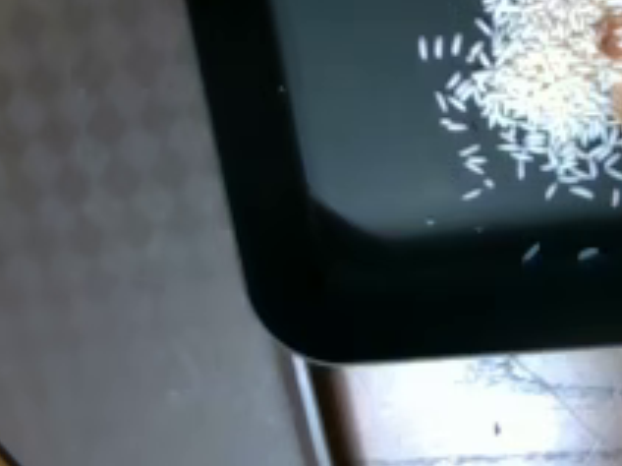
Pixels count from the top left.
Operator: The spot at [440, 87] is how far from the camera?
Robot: about 281 millimetres
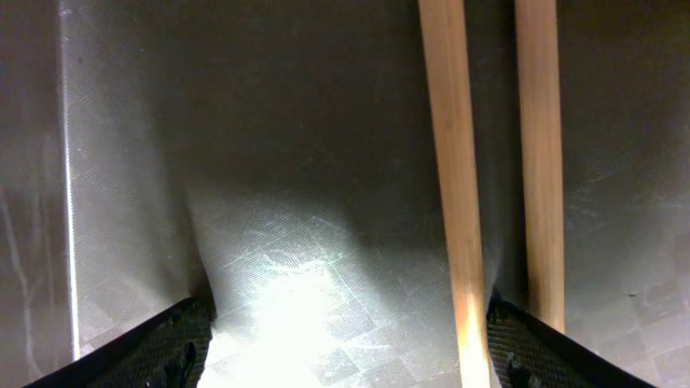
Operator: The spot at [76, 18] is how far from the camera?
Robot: about 68 millimetres
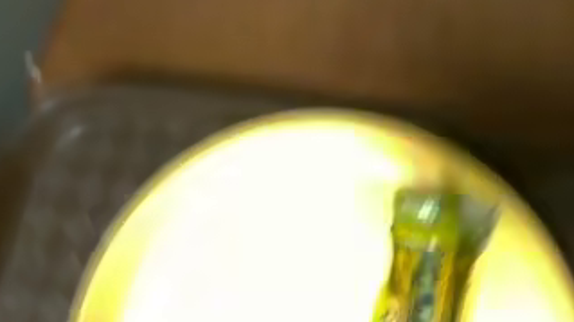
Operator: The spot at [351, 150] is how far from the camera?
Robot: about 224 millimetres
